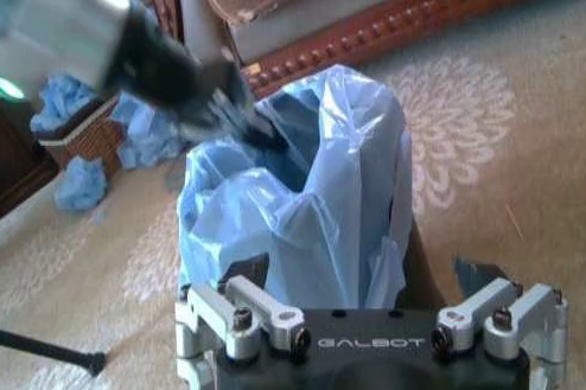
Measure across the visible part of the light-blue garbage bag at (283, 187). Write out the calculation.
Real size ≈ 22.9 cm
Edges: (184, 187), (411, 187)
Apparent size = 411 - 184 = 227 px
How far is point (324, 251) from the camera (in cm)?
28.8
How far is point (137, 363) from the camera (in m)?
0.68
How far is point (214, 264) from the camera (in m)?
0.31
